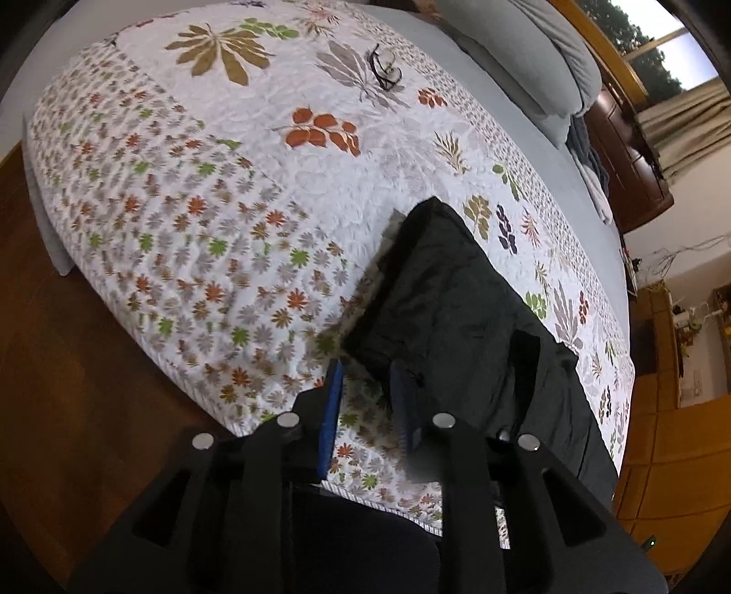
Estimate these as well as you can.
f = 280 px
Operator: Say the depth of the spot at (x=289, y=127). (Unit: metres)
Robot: 0.211 m
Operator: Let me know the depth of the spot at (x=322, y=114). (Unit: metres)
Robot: 0.230 m
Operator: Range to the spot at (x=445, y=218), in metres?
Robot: 0.225 m
